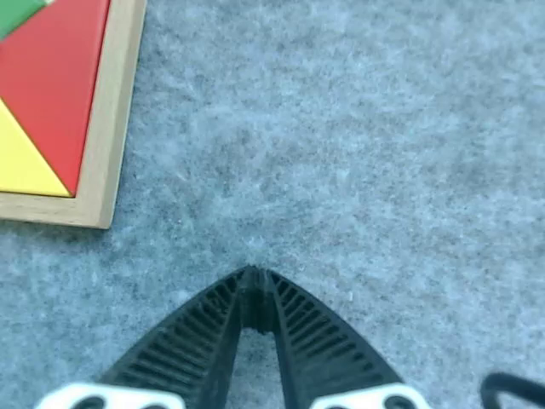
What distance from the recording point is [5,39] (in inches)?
5.55

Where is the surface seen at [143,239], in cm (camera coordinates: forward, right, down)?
(13.6, -4.9, 1.2)

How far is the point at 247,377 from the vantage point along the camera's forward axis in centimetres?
12.7

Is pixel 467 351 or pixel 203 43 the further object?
pixel 203 43

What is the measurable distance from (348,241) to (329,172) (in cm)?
2.5

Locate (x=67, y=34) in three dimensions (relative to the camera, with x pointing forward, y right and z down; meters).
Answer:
(0.140, -0.078, -0.062)

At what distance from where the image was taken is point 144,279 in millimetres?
134

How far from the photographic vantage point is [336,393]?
7.9 centimetres

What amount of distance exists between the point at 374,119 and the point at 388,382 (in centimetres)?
8.7

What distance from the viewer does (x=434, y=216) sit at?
0.129 meters

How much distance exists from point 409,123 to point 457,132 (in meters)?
0.016

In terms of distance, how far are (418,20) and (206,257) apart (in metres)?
0.114

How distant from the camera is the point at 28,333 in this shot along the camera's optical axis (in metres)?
0.134

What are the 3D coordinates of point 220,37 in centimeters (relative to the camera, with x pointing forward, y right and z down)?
(14.5, -2.3, -6.3)

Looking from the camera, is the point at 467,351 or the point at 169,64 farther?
the point at 169,64

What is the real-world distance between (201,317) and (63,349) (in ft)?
0.214

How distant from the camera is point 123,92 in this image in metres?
0.136

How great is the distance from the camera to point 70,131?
0.441ft

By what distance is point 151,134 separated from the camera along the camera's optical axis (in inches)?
5.57

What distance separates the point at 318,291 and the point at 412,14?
10.5cm
